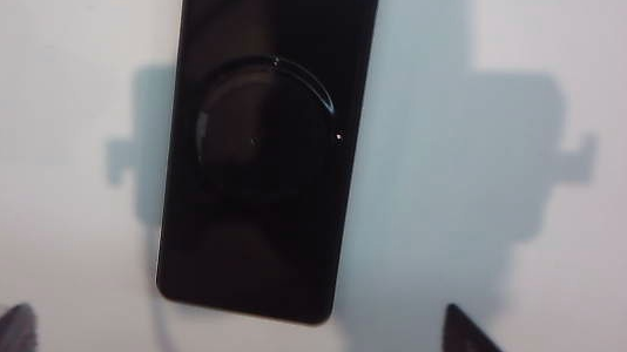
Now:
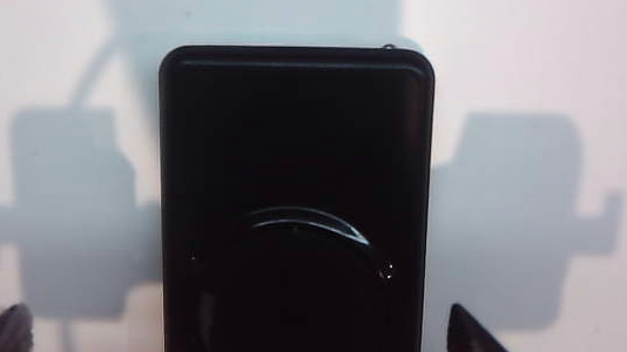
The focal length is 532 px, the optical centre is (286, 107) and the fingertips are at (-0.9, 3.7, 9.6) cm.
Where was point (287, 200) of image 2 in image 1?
[269, 51]
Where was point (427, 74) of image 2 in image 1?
out of view
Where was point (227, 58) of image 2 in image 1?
out of view
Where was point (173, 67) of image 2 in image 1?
out of view
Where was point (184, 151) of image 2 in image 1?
[198, 10]
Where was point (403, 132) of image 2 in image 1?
[353, 11]
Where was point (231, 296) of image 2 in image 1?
[221, 118]
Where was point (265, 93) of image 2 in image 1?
out of view
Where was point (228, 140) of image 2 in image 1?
[230, 3]
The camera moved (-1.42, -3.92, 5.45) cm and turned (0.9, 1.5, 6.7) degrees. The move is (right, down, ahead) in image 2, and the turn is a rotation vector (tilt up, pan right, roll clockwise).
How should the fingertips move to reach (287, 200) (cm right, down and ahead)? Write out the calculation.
In image 1: (269, 51)
Lens distortion: small
Corrected for the turn = (269, 51) rotated by (-0.9, -1.5, -6.7) degrees = (249, 63)
Parallax in y = 63 - 200 = -137 px
Pixels from centre = 63 - 107 = -44 px
Depth = (focal length · move down - pixels from centre · move ahead) / parallax = (532 · (-3.92) - (-44) · 5.45) / (-137) = (-2085.44 - (-239.8)) / (-137) = -1845.64 / (-137) = 13.5 cm
Right of the camera = (x - centre x) · depth / focal length = (287 - 286) · 13.5 / 532 = 0.0 cm
Down from the camera = (y - centre y) · depth / focal length = (200 - 107) · 13.5 / 532 = 2.4 cm
From the fingertips = (right, down, depth) - fingertips = (0.0, 2.4, 13.5) - (-0.9, 3.7, 9.6) = (0.9, -1.3, 3.9) cm
If I closed now, would that point be between the fingertips? no
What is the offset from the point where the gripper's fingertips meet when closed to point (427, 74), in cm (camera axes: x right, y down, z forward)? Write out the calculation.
In image 1: out of view, so can't triangulate
Depth ≈ 13.1 cm
Right of the camera = (x - centre x) · depth / focal length = (427 - 286) · 13.1 / 532 = 3.5 cm
Down from the camera = (y - centre y) · depth / focal length = (74 - 107) · 13.1 / 532 = -0.8 cm
From the fingertips = (right, down, depth) - fingertips = (3.5, -0.8, 13.1) - (-0.9, 3.7, 9.6) = (4.4, -4.5, 3.5) cm
If I closed now, would that point be between the fingertips? no
